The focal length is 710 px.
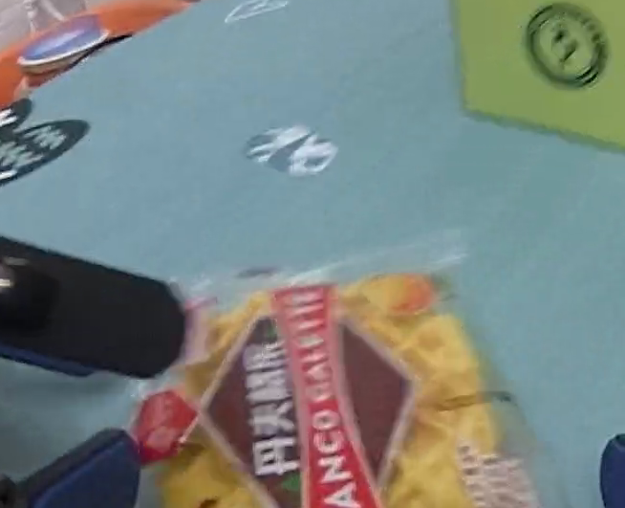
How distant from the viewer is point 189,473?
0.496ft

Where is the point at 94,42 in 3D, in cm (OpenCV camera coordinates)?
(-24.9, -23.6, 75.2)

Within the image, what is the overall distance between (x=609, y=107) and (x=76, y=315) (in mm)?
218

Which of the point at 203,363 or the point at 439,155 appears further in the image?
the point at 439,155

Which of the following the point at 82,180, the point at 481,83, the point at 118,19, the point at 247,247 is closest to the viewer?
the point at 247,247

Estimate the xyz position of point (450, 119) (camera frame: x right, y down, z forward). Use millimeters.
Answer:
(61, -61, 311)

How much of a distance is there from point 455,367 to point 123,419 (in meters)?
0.106

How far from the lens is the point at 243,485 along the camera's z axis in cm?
14.5

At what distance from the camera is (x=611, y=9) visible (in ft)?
0.760

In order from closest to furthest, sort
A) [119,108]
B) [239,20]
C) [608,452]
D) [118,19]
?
[608,452], [119,108], [239,20], [118,19]

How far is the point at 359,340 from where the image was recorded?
16.9 cm

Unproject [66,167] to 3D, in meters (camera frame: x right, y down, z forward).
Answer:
(-0.130, -0.045, 0.359)

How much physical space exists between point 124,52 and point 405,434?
0.420 meters

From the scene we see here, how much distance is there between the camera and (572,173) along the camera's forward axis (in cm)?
25.8

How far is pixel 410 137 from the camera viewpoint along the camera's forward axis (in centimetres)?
30.6

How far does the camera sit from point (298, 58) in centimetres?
40.6

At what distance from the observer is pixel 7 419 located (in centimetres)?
21.8

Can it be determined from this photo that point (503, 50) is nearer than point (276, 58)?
Yes

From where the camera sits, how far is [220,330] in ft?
0.595

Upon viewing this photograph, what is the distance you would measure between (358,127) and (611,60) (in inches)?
4.74

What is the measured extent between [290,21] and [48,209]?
0.736ft

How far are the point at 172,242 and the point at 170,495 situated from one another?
14.4 cm

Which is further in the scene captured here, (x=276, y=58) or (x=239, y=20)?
(x=239, y=20)
